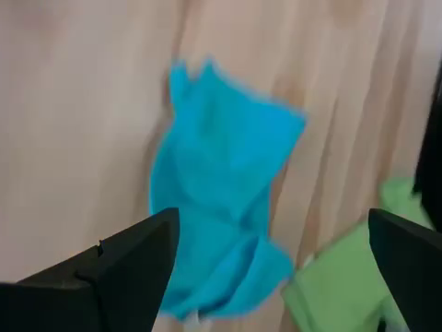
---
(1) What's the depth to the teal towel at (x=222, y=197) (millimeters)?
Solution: About 264 mm
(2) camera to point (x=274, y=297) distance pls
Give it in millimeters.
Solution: About 325 mm
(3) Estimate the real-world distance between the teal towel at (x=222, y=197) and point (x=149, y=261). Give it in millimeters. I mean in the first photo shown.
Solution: About 182 mm
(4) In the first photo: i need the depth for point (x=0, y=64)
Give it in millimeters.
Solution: About 208 mm
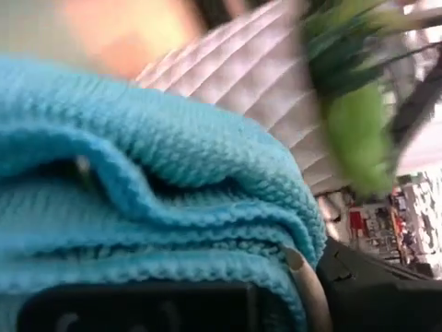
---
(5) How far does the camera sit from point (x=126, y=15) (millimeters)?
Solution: About 228 mm
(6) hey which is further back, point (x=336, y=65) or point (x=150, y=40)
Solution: Point (x=150, y=40)
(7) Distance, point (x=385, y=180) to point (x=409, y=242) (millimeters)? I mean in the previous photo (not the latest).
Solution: About 356 mm
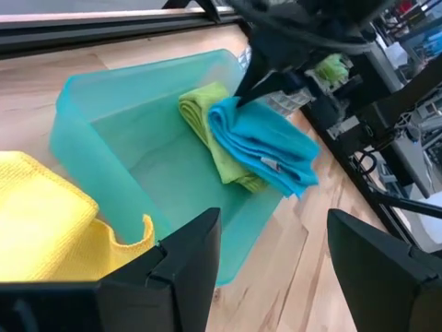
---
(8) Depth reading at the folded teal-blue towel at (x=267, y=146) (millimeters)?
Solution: About 349 mm
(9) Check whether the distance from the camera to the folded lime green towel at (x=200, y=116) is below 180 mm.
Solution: No
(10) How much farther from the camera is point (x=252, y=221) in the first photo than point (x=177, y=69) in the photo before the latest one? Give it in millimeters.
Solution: 94 mm
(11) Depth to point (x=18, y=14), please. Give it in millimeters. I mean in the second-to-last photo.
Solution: About 160 mm
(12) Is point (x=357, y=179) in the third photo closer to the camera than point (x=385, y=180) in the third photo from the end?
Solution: No
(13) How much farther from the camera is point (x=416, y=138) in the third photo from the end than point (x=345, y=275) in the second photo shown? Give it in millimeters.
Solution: 354 mm
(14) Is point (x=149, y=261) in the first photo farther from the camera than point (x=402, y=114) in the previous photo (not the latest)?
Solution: No
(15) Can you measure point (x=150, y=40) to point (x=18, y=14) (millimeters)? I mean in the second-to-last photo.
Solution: About 98 mm
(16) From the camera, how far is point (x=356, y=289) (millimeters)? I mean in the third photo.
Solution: About 79 mm
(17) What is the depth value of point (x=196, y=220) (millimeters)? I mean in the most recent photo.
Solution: About 94 mm
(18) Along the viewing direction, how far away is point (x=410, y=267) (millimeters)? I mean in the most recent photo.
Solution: About 59 mm
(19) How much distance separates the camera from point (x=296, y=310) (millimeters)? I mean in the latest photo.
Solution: About 349 mm
